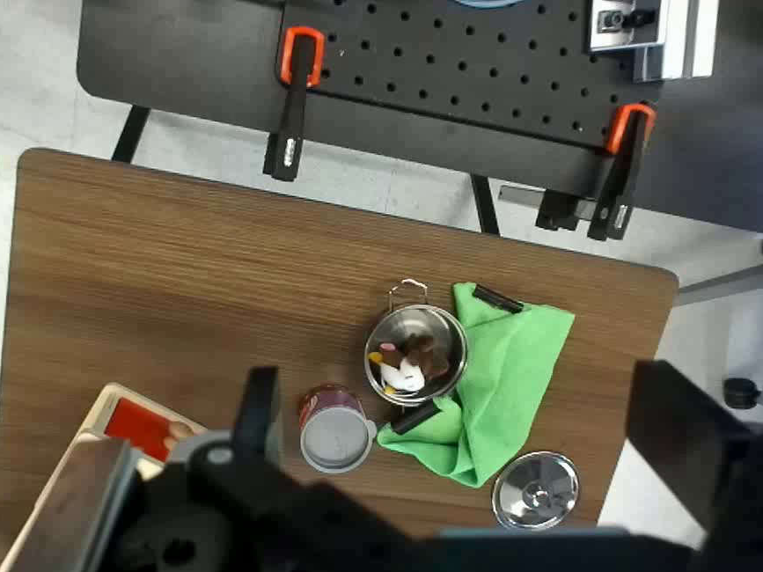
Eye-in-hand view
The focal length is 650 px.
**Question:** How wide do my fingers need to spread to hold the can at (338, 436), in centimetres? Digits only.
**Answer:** 7.0

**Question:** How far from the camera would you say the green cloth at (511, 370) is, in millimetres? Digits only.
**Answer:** 640

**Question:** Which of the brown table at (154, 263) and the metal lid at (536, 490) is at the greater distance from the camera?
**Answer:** metal lid

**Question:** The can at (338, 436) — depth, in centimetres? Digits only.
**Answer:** 60.1

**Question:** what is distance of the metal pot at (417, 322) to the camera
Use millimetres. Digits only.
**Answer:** 615

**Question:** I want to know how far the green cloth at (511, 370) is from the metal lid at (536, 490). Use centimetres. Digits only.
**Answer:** 14.2

